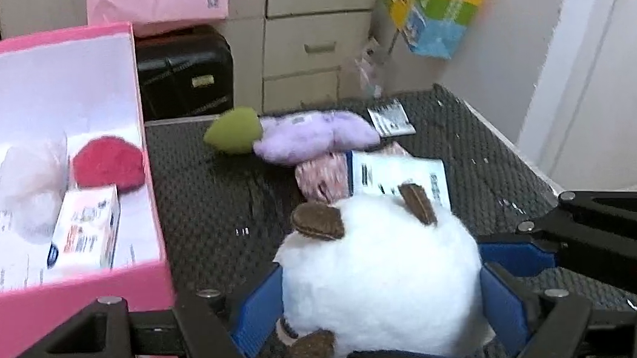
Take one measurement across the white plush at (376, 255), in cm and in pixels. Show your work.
True size ≈ 5.5 cm
Edge pixels: (366, 195), (392, 350)
Size in the image = √((392 - 366)² + (350 - 195)²) = 157 px
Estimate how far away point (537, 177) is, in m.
0.44
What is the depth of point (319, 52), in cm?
130.6
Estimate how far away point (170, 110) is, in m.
0.89
